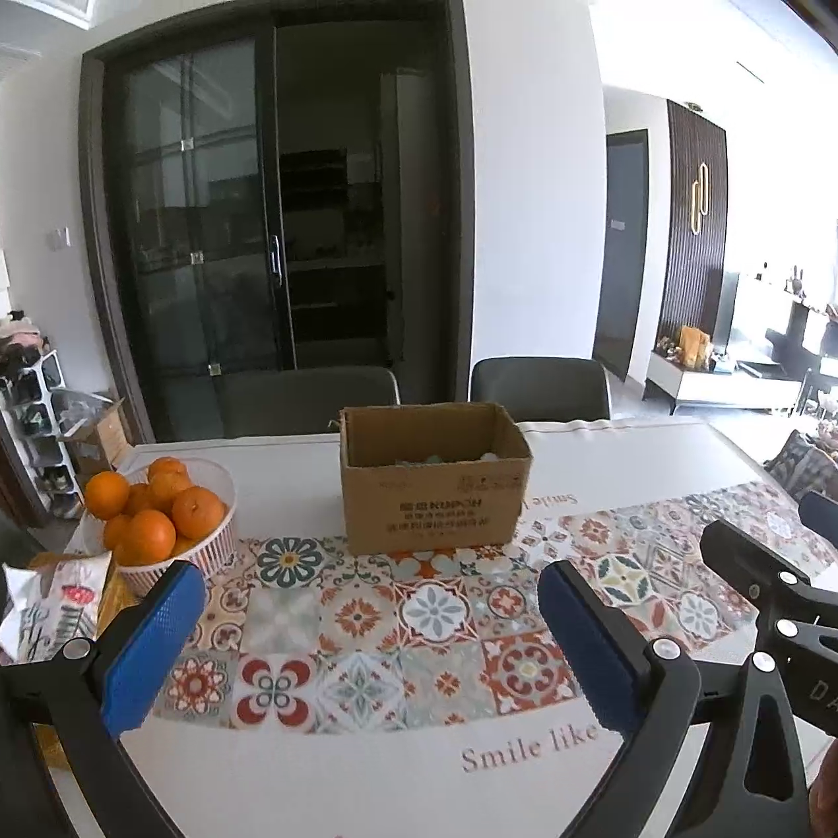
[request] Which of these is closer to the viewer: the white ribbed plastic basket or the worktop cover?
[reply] Closer: the worktop cover
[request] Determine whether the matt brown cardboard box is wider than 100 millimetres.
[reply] Yes
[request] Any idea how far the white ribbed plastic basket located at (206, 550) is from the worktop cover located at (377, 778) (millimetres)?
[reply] Roughly 342 millimetres.
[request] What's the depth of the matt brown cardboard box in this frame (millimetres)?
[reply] Depth: 491 millimetres.
